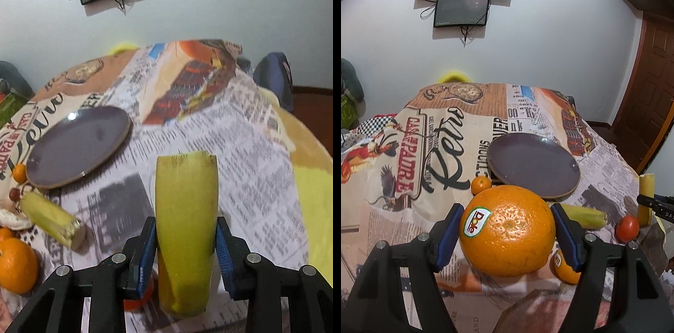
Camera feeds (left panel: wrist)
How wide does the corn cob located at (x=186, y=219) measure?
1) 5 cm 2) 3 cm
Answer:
2) 3 cm
